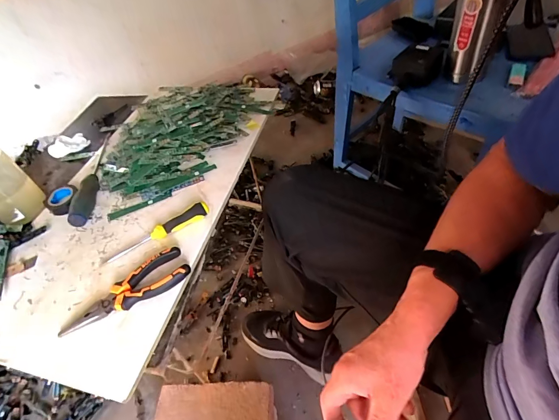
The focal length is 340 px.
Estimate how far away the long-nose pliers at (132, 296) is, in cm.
42.3
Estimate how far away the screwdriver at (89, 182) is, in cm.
59.9
